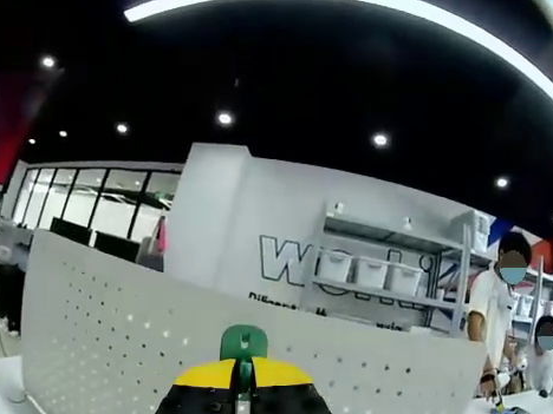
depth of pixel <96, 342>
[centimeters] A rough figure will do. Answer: Approx. 22 centimeters.
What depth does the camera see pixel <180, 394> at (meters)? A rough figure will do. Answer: Approx. 0.06 meters.
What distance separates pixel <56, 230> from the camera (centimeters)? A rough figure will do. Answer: Approx. 189 centimeters.
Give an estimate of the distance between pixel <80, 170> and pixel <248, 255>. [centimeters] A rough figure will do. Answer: Approx. 423 centimeters.
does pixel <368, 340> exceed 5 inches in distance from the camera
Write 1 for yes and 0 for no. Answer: 1
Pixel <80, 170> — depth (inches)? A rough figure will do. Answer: Approx. 159 inches.
